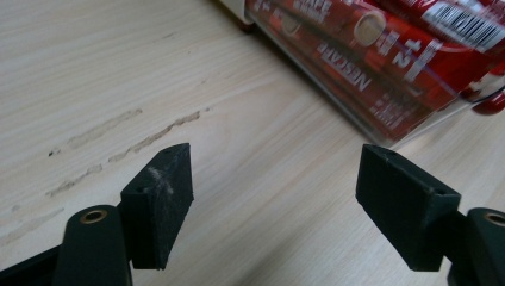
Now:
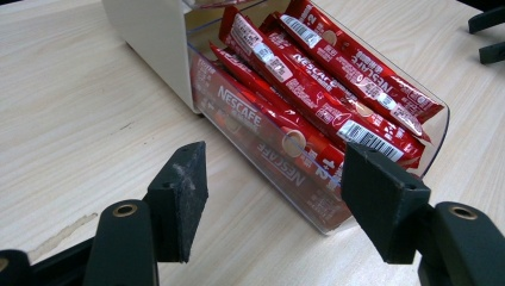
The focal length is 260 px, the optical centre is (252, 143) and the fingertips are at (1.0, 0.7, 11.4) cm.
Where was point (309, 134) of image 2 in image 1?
[389, 15]
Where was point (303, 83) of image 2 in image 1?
out of view
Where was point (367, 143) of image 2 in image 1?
[459, 26]
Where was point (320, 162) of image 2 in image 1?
[402, 45]
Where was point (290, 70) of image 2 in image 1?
out of view
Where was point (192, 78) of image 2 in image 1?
out of view
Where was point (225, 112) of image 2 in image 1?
[284, 9]
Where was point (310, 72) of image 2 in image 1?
out of view
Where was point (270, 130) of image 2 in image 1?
[342, 15]
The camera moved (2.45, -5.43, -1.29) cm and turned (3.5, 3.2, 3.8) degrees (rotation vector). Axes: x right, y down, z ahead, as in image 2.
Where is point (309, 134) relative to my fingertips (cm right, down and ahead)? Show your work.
Match in image 1: (389, 15)
Lens distortion: small
Corrected for the turn = (389, 15) rotated by (-3.5, -3.2, -3.8) degrees = (360, 29)
Shift in y = 29 − 134 = -105 px
Pixels from centre = 29 − 143 = -114 px
Depth = (focal length × move down − pixels from centre × move ahead) / shift = (260 × (-5.43) − (-114) × (-1.29)) / (-105) = (-1411.8 − 147.06) / (-105) = -1558.86 / (-105) = 14.8 cm
Right of the camera = (x − centre x) × depth / focal length = (309 − 252) × 14.8 / 260 = 3.2 cm
Down from the camera = (y − centre y) × depth / focal length = (134 − 143) × 14.8 / 260 = -0.5 cm
Offset = (right, down, depth) − fingertips = (3.2, -0.5, 14.8) − (1.0, 0.7, 11.4) = (2.2, -1.2, 3.4) cm
Is that point where the fingertips would close? no
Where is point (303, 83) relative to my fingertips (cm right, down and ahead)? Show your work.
Match in image 1: out of view, so can't triangulate
Depth ≈ 16.2 cm
Right of the camera = (x − centre x) × depth / focal length = (303 − 252) × 16.2 / 260 = 3.2 cm
Down from the camera = (y − centre y) × depth / focal length = (83 − 143) × 16.2 / 260 = -3.7 cm
Offset = (right, down, depth) − fingertips = (3.2, -3.7, 16.2) − (1.0, 0.7, 11.4) = (2.2, -4.4, 4.8) cm
Is that point where the fingertips would close? no
